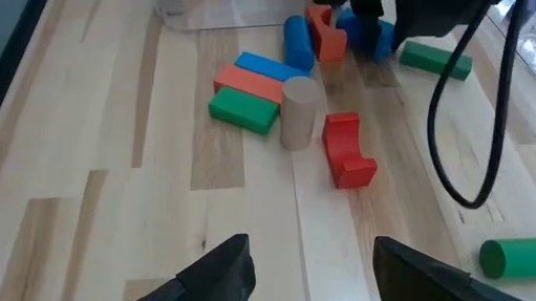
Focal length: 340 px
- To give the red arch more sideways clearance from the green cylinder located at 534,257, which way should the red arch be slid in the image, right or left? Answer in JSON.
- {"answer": "left"}
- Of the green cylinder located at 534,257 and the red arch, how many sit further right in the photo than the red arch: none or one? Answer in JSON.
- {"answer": "one"}
